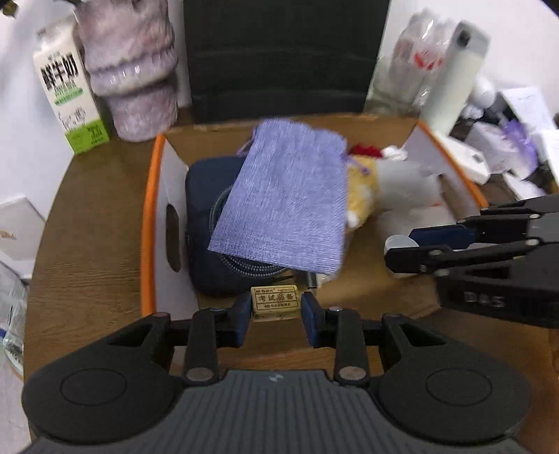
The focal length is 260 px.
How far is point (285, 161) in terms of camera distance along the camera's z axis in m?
0.218

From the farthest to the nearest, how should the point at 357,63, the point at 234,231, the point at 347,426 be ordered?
the point at 357,63
the point at 234,231
the point at 347,426

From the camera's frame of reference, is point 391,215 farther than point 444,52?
No

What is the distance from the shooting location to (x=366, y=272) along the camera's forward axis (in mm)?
241

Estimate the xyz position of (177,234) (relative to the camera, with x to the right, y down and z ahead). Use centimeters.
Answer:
(-8.9, 0.0, 22.1)

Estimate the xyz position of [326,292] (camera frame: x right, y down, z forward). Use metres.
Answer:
(0.044, 0.052, 0.229)

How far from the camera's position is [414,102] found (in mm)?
376

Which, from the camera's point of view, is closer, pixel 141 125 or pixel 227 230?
pixel 227 230

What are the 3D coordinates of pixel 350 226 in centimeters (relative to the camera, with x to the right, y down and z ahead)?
(5.7, -0.6, 19.7)

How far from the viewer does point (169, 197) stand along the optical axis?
0.748 feet

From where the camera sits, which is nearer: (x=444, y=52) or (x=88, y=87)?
(x=88, y=87)

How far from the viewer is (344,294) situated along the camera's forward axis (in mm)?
229

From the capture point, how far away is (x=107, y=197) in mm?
283

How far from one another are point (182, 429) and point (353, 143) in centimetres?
32.9

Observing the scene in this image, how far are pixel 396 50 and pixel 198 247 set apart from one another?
0.479 metres

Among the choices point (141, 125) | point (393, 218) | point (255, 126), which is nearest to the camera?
point (393, 218)

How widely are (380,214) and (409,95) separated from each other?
260mm

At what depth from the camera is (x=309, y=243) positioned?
184 mm

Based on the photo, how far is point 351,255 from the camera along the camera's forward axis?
25.0 centimetres

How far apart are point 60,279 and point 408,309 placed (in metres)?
0.374

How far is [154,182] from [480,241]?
26.2 cm

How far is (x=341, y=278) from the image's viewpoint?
0.236 m

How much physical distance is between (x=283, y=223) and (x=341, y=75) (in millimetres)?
255
